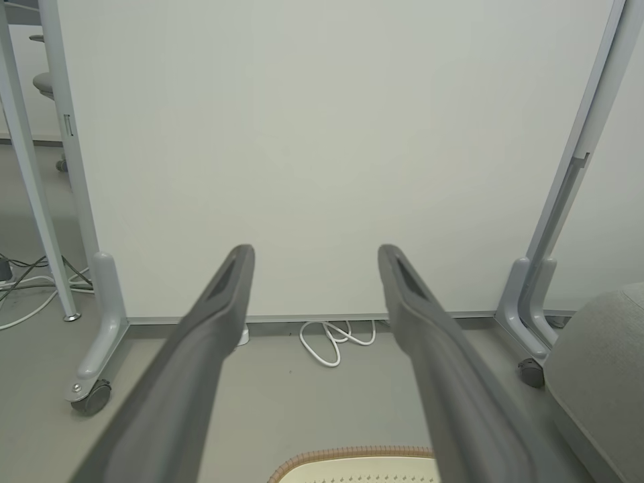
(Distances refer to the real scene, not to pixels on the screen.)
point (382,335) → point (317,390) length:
0.245m
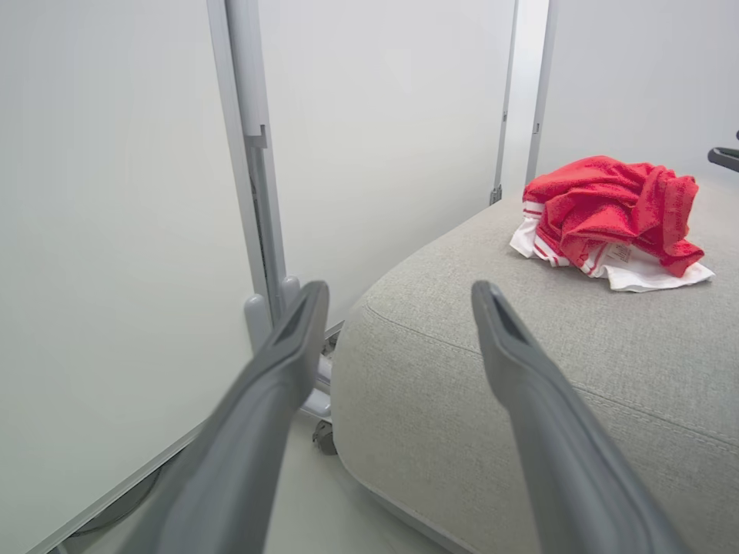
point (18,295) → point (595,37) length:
1.516m
